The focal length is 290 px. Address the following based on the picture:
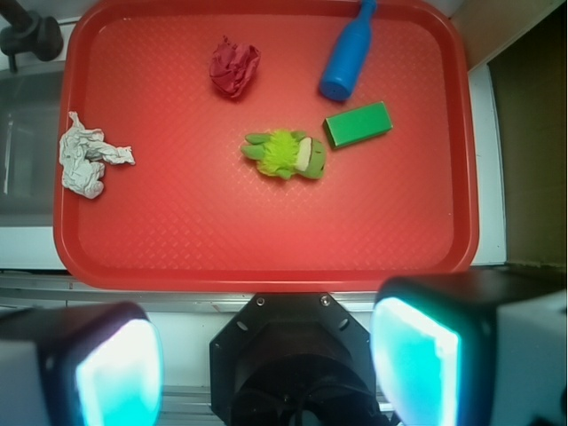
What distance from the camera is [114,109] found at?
29.0 centimetres

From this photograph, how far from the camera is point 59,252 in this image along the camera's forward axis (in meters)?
0.269

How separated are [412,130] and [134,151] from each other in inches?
11.10

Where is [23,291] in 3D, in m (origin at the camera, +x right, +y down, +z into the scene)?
(-0.257, 0.077, 0.284)

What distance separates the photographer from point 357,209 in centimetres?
28.9

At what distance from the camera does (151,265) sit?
282 millimetres

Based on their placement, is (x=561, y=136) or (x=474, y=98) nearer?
(x=561, y=136)

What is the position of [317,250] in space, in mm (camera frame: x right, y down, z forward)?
(46, 33, 286)

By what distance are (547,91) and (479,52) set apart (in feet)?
0.244

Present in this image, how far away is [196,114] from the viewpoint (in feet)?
0.954

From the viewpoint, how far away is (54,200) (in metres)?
0.273

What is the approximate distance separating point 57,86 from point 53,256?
0.592 feet

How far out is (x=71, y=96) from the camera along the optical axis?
281 millimetres

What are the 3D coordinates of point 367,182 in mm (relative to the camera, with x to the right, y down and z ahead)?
(98, -35, 290)

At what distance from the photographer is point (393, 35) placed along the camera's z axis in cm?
29.9

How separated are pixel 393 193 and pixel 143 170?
9.84 inches

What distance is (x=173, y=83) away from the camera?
292 millimetres

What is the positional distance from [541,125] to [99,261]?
0.448 meters

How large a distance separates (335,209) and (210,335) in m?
0.174
